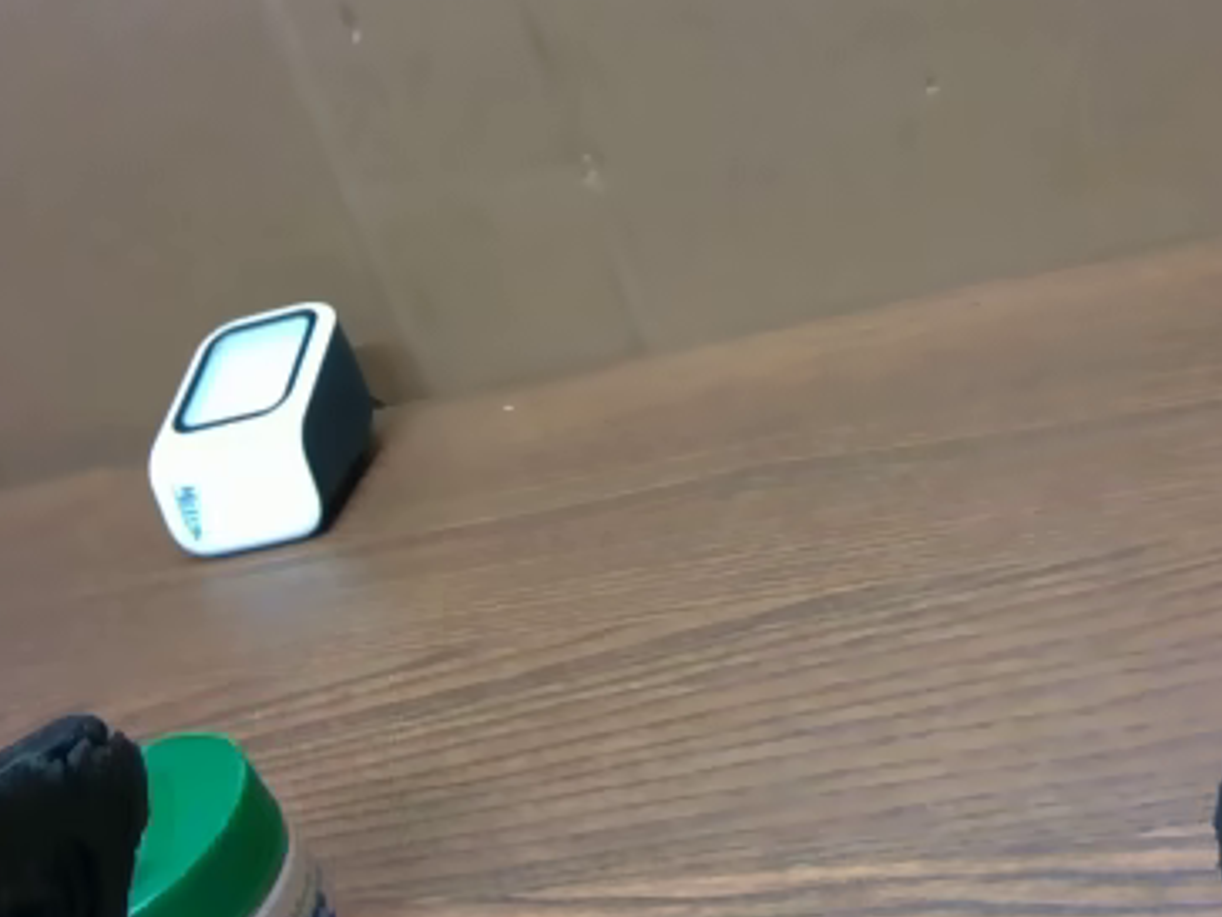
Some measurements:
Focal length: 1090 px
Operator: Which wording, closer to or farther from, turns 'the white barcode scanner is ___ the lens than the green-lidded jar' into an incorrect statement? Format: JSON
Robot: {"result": "closer to"}
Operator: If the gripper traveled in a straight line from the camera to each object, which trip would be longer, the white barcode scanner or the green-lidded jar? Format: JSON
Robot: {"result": "the white barcode scanner"}
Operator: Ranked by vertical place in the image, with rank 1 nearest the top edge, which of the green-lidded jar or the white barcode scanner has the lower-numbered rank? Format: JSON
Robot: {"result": "the white barcode scanner"}
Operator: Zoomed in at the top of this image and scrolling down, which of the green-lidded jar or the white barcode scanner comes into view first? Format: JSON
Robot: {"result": "the white barcode scanner"}
